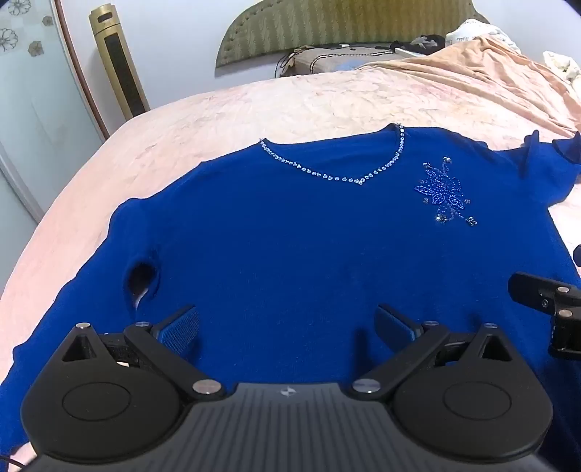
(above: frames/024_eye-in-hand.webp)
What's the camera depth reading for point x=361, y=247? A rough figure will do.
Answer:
21 cm
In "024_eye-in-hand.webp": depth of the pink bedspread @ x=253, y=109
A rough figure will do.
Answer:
48 cm
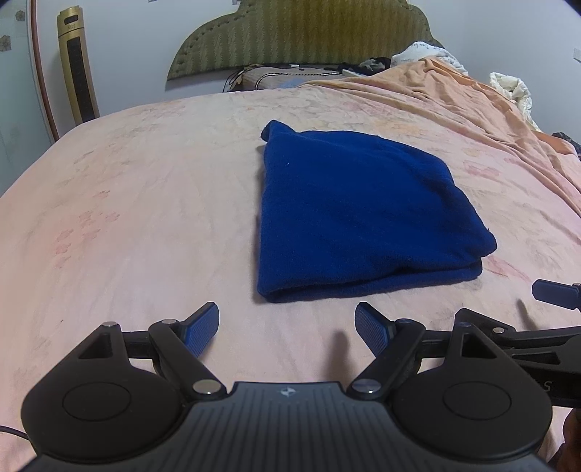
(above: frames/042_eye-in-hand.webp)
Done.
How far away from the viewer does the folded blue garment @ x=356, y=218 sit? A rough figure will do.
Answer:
22 cm
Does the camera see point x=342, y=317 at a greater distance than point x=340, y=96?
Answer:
no
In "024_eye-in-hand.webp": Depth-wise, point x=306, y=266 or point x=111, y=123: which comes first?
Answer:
point x=306, y=266
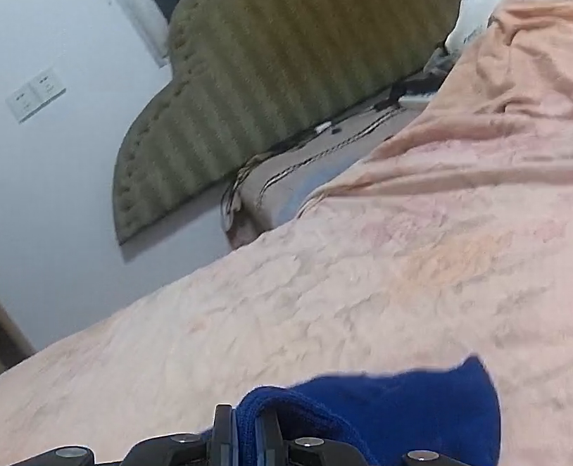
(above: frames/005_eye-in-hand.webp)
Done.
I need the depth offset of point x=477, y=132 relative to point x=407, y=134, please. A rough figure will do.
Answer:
-11 cm
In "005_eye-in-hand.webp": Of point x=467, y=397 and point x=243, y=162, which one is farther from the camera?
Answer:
point x=243, y=162
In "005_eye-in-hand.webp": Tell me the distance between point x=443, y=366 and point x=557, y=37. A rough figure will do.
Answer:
55 cm
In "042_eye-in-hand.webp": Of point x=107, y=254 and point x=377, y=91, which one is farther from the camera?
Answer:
point x=377, y=91
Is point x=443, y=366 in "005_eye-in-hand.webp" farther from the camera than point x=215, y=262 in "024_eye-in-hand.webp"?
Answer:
yes
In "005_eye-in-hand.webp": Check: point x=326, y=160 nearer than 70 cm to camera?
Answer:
no
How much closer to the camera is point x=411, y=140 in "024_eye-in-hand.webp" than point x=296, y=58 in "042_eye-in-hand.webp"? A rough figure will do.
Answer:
100 cm
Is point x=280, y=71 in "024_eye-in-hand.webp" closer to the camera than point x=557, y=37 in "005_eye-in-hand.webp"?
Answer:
no
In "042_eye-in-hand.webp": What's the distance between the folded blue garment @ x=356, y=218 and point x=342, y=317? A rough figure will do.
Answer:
8 cm
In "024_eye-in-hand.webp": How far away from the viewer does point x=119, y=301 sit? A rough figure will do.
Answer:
20 cm
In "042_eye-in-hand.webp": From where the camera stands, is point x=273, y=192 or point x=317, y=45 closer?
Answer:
point x=273, y=192
